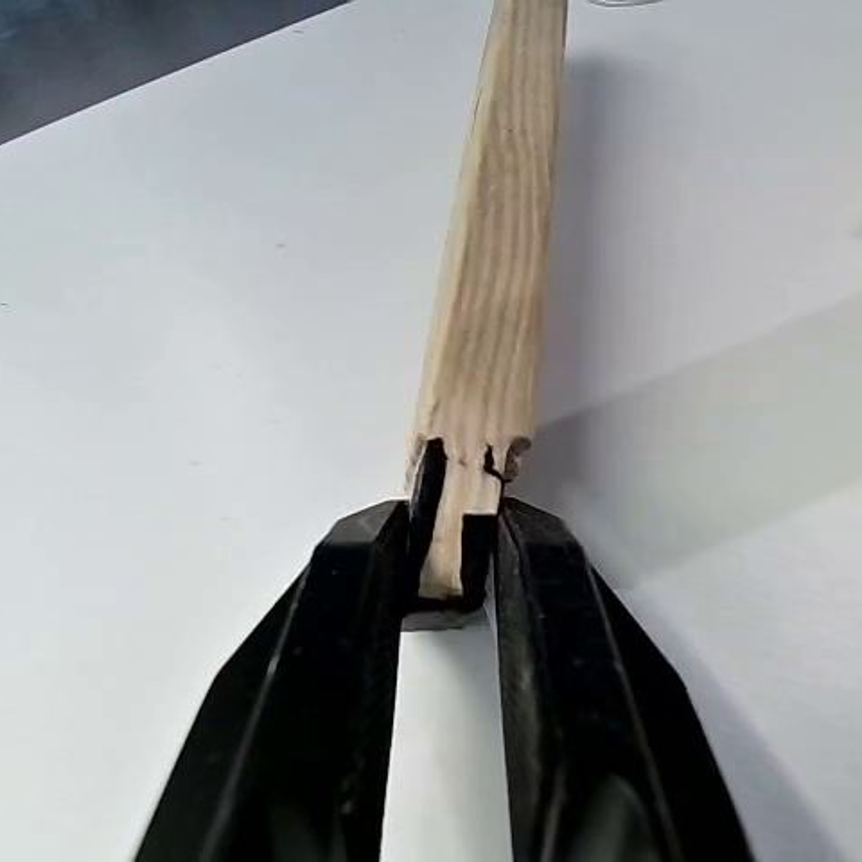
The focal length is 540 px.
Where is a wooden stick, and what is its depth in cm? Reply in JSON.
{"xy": [480, 378], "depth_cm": 10.4}
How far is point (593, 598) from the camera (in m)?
0.067
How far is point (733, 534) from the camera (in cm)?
11.5
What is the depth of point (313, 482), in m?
0.147
